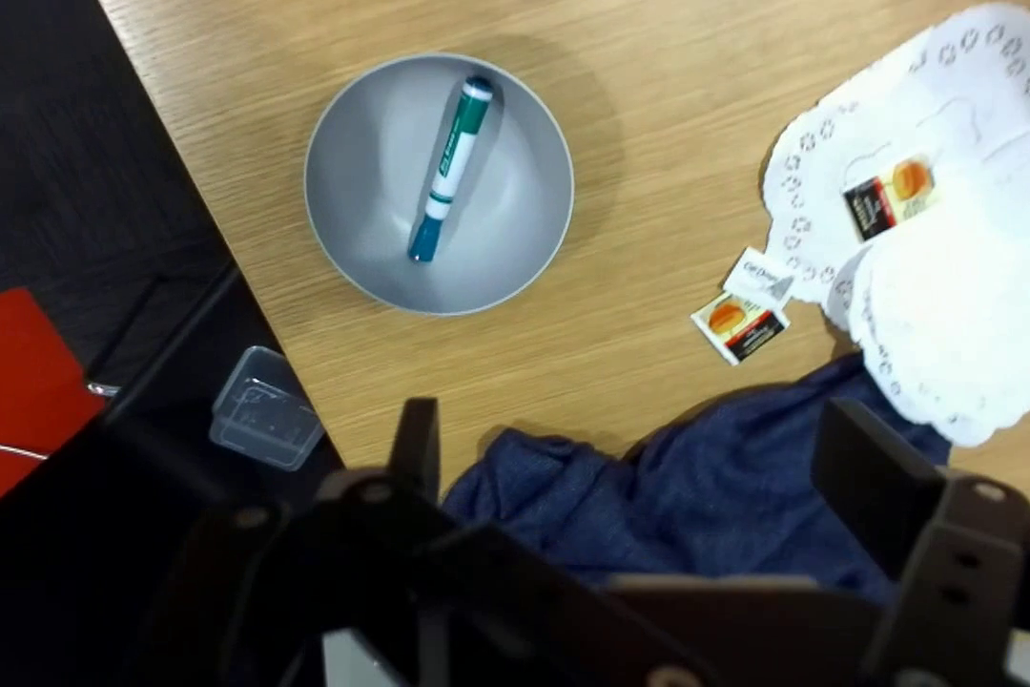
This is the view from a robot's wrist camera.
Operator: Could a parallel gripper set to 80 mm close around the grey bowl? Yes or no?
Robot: No
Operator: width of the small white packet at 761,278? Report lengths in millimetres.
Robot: 38
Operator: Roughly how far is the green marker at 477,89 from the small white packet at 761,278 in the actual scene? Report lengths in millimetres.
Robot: 273
